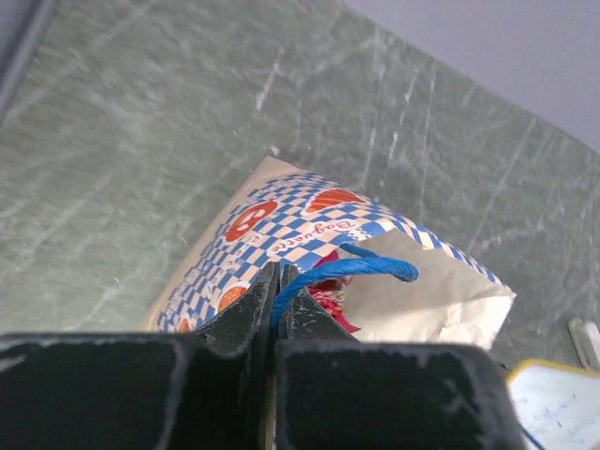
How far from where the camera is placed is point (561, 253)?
27.91 inches

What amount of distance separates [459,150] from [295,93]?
308 mm

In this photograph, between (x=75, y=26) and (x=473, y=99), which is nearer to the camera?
(x=75, y=26)

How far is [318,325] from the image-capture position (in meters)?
0.08

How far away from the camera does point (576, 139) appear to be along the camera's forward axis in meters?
0.73

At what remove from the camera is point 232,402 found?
55mm

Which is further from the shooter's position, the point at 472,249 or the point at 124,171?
the point at 472,249

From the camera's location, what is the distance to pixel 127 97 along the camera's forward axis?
47.5cm

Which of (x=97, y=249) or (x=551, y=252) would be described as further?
(x=551, y=252)

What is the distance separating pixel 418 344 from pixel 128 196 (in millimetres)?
497

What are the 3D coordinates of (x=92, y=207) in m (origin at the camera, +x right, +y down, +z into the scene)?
(-0.260, -0.025, 0.457)

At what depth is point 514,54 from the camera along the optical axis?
0.57 m

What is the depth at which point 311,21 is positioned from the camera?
0.56 m

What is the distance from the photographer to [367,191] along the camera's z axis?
581 mm

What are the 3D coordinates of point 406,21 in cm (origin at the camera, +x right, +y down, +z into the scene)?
(17.1, -32.9, 57.9)

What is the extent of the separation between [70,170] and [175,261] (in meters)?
0.17

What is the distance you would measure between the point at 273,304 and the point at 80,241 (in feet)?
1.44
